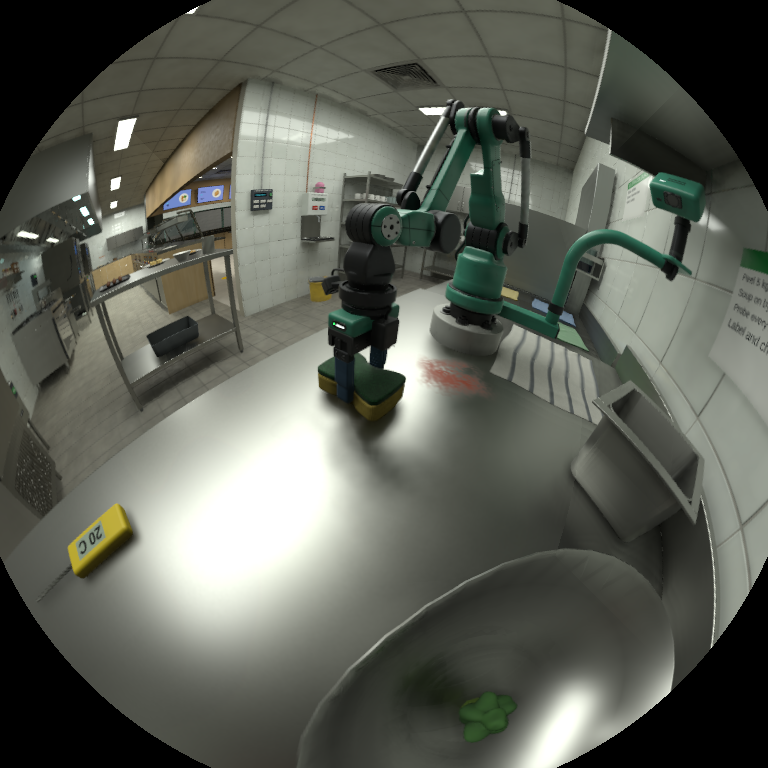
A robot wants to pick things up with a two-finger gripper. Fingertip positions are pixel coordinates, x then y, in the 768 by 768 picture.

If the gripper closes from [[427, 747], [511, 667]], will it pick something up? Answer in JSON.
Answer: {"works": true}

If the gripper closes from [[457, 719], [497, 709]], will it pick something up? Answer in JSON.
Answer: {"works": false, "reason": "finger_hits_object"}

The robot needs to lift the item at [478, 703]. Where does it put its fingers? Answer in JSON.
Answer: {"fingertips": [[441, 739], [503, 679]]}

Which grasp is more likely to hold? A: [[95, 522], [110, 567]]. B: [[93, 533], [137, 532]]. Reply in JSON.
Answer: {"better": "A", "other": "finger_hits_object"}

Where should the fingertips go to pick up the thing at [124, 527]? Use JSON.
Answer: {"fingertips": [[82, 529], [113, 572]]}

